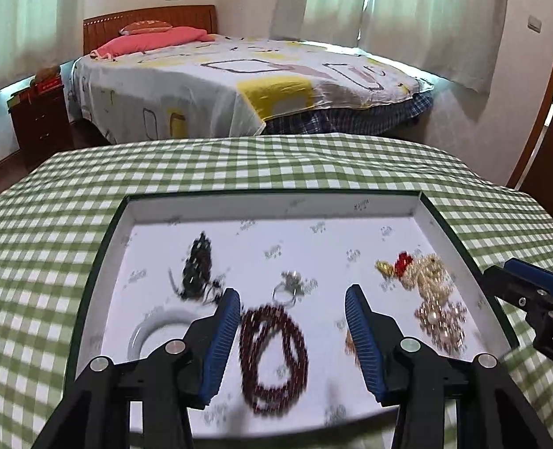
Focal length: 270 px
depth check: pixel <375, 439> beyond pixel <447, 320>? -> no
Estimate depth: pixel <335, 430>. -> 135mm
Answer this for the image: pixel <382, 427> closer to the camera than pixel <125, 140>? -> yes
